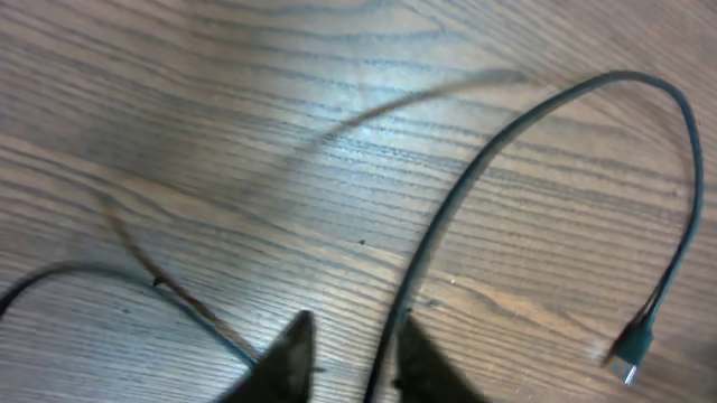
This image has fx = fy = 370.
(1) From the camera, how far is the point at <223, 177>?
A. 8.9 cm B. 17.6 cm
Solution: B.
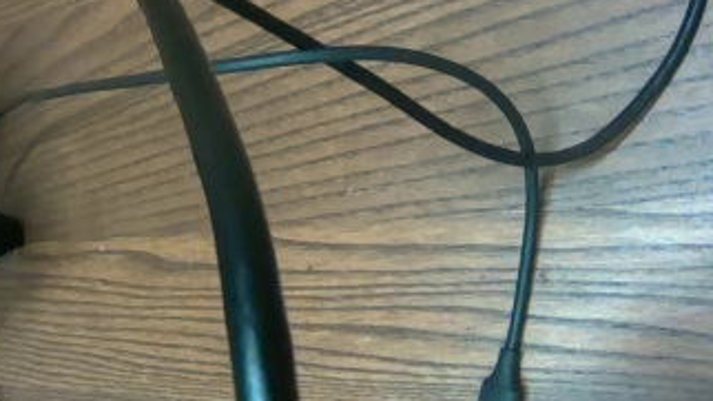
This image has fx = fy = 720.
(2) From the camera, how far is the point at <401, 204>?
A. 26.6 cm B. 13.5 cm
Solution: A.
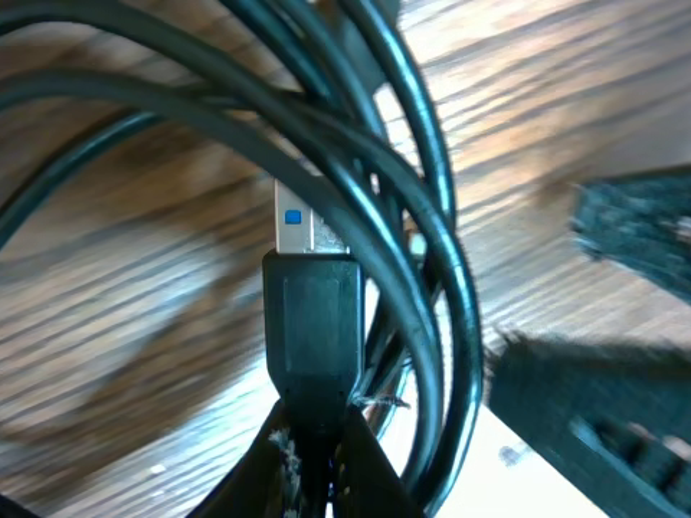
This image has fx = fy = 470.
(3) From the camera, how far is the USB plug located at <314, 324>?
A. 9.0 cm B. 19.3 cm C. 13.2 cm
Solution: A.
